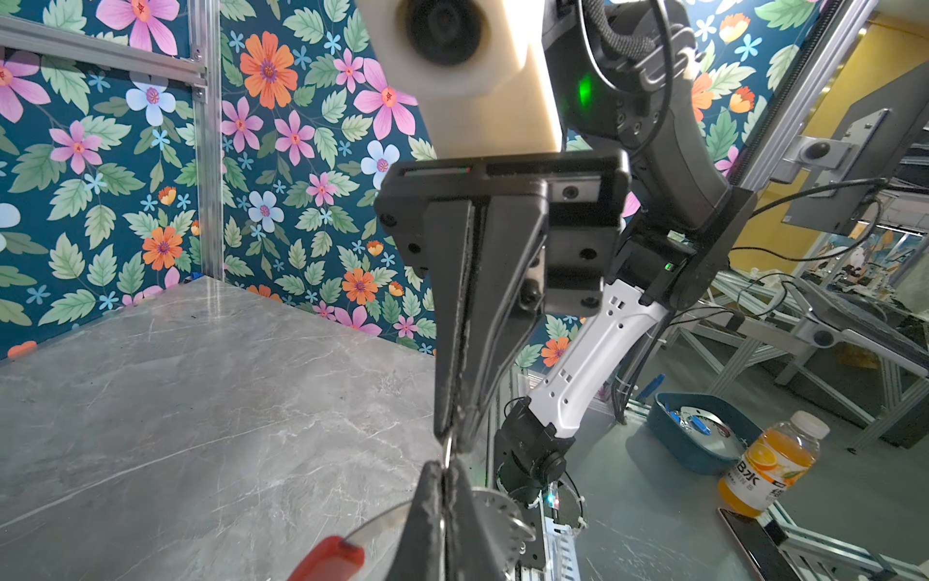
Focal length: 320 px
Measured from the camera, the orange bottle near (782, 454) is 53.0 centimeters away.
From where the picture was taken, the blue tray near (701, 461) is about 61.9 centimeters away.
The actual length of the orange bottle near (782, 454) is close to 19.8 centimeters.
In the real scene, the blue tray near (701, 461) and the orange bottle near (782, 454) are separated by 12.0 centimeters, point to point.
